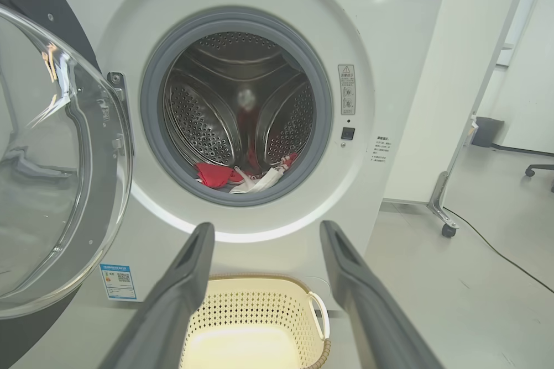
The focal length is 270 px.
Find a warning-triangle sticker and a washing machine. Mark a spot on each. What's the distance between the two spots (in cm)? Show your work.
Warning-triangle sticker: pixel (346, 89), depth ≈ 44.8 cm
Washing machine: pixel (395, 71), depth ≈ 41.8 cm
Offset across the image ≈ 6.9 cm
Depth offset = 44.8 - 41.8 = 3.0 cm
Total distance = √(offset across the image² + depth offset²) = √(6.9² + 3.0²) = 7.5 cm
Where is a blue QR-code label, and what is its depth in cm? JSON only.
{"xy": [118, 281], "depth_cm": 61.4}
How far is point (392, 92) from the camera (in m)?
0.432
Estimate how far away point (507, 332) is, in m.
0.674
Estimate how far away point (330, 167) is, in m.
0.505
